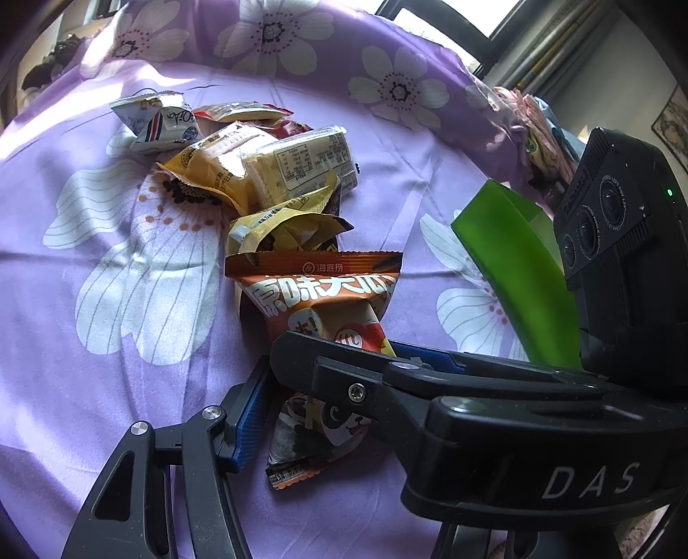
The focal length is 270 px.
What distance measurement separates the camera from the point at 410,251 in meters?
0.205

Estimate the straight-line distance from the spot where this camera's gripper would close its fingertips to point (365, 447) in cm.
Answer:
4.4

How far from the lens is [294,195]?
153 mm

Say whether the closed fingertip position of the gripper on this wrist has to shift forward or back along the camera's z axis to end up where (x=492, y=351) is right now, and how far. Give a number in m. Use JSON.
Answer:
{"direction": "forward", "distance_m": 0.051}

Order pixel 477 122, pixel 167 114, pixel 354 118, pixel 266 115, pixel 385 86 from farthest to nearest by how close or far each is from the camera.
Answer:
pixel 477 122 → pixel 385 86 → pixel 354 118 → pixel 266 115 → pixel 167 114

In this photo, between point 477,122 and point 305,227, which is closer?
point 305,227

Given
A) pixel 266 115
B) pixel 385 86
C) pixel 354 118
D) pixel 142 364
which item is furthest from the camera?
pixel 385 86

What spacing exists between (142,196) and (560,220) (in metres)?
0.243

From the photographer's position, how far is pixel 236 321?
121mm

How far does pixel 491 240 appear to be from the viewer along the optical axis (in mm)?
224

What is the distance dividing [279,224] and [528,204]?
1.153ft

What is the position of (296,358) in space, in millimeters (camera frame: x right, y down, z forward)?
(-14, 20, 81)

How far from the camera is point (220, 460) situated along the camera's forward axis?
0.057m

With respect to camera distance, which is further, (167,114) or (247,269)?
(167,114)

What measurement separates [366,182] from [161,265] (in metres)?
0.192

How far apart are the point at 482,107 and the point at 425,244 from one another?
56.0 centimetres

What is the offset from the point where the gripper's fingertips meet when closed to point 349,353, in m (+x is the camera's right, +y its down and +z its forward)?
(0.002, -0.018, -0.057)

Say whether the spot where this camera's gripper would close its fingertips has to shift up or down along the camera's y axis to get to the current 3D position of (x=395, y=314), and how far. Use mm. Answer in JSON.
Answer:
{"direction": "up", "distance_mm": 22}

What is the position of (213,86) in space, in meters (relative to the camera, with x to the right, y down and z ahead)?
(-0.170, -0.276, 0.242)

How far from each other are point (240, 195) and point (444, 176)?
1.064 feet

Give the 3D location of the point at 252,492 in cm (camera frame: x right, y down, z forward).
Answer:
(-3.5, 7.8, 7.9)

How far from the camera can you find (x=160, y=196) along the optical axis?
0.134 meters

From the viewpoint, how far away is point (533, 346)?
19.5cm

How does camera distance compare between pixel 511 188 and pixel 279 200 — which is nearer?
pixel 279 200

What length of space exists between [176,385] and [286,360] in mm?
55

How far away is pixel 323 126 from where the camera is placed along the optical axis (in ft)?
0.906

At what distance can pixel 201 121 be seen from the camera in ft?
0.549
